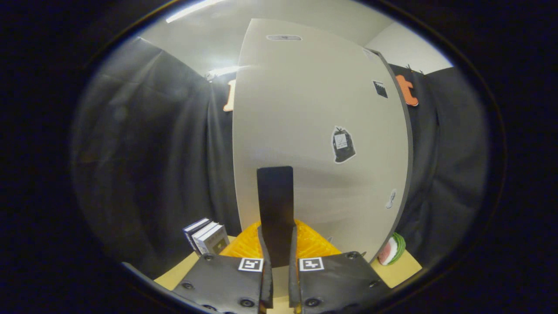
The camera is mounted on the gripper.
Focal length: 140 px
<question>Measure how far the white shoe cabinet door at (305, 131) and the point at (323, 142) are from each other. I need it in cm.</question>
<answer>It comes to 2.7 centimetres.</answer>
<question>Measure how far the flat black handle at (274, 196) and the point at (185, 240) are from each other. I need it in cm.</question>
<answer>It comes to 86.4 centimetres.</answer>
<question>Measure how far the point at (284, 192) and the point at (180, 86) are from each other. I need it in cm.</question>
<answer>It comes to 90.3 centimetres.</answer>
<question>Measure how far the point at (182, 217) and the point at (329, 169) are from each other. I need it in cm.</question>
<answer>It comes to 82.9 centimetres.</answer>
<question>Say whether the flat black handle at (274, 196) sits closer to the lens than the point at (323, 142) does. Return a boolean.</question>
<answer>True</answer>
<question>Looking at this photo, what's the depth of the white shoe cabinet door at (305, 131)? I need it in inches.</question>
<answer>It's roughly 6.2 inches from the lens.</answer>
